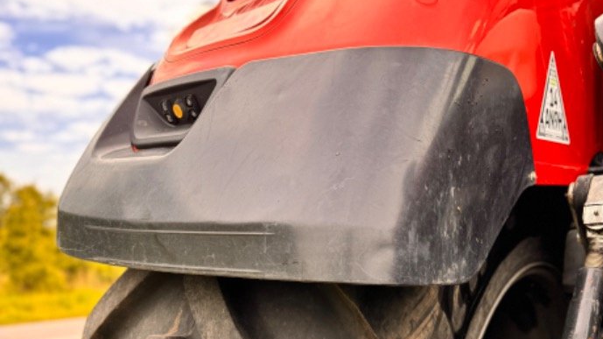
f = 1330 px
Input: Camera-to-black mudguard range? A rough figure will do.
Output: The black mudguard sits about 1.8 metres away.
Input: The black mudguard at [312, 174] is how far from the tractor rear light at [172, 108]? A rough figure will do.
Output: Roughly 0.5 metres in a straight line.
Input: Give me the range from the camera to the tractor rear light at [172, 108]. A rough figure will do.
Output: Looks like 2.2 metres.
